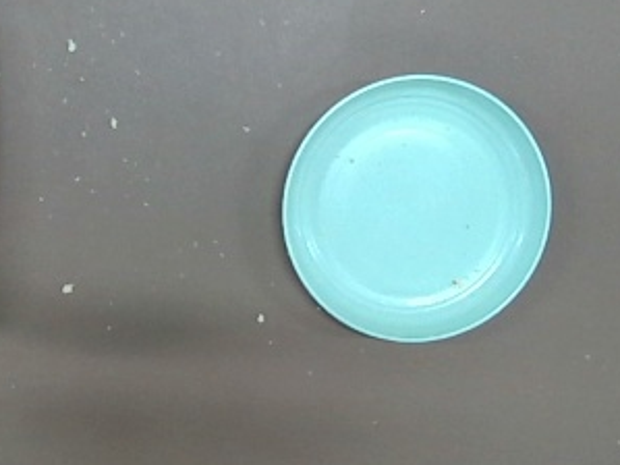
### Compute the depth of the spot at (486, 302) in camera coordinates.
Roughly 24.9 in from the viewpoint.

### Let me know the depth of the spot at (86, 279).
I'd say 23.8 in.

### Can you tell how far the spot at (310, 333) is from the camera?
Depth: 25.0 in.

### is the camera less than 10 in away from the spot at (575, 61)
no

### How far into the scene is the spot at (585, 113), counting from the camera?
Its depth is about 25.1 in.

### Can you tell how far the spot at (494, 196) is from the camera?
Around 24.9 in.

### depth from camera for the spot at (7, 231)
Looks like 23.3 in.

